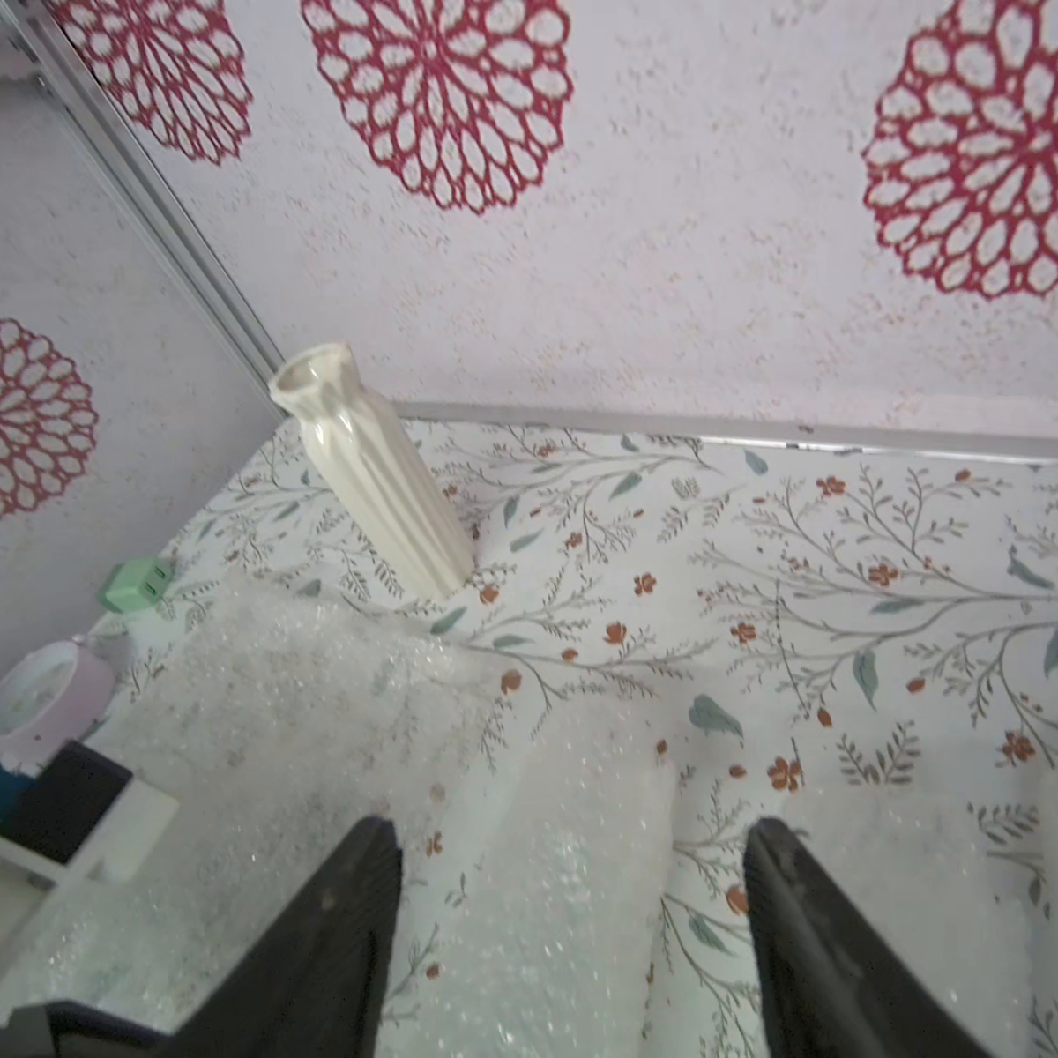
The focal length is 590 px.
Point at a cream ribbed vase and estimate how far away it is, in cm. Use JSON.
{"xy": [356, 438], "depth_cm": 35.4}
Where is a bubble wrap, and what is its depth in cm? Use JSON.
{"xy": [890, 843], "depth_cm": 21.5}
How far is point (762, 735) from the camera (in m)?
0.322
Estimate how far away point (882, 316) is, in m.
0.421
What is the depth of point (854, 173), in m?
0.369
